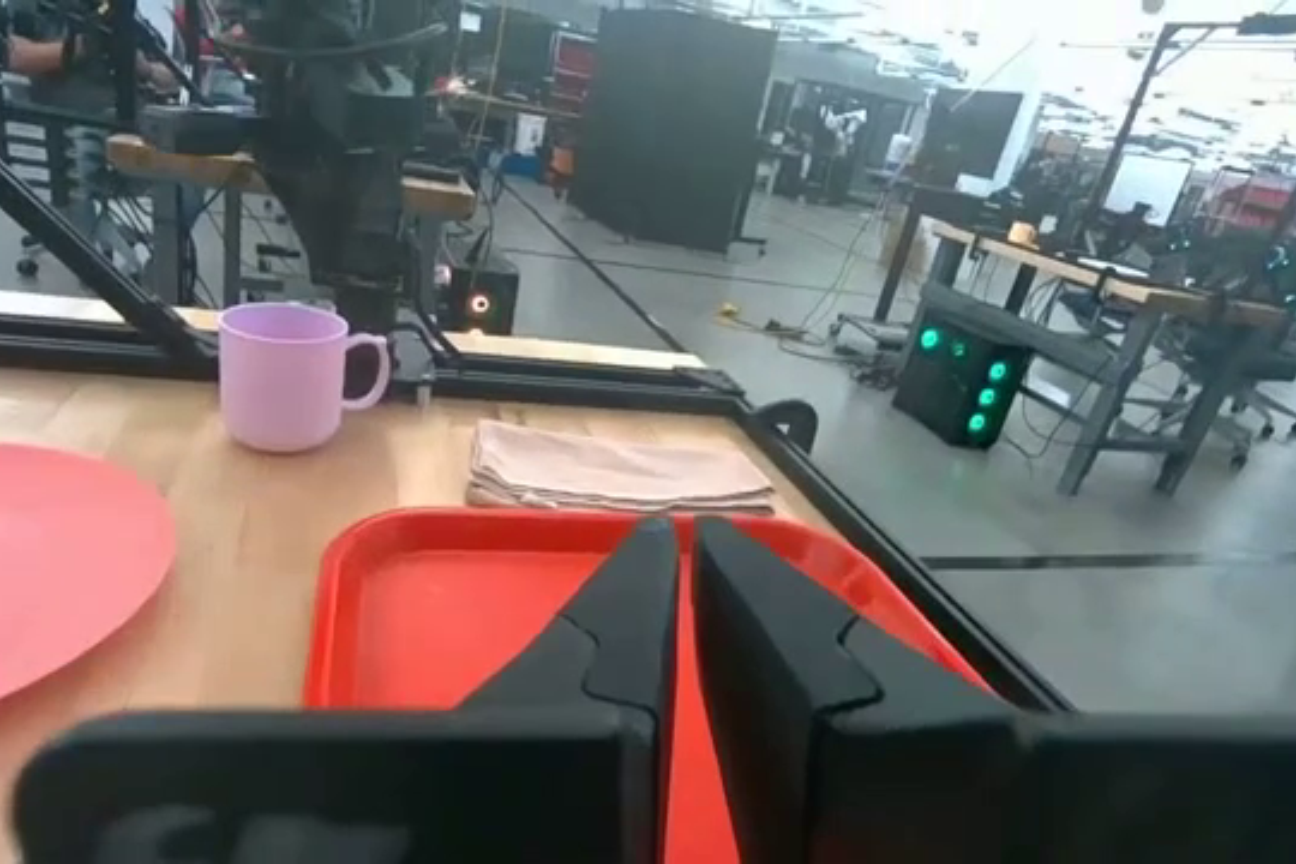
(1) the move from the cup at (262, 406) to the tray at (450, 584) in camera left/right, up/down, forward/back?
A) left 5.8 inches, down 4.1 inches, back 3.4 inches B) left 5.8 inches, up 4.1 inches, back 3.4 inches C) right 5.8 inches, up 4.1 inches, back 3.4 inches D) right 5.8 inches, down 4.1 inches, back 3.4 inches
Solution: D
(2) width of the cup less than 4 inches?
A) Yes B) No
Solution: B
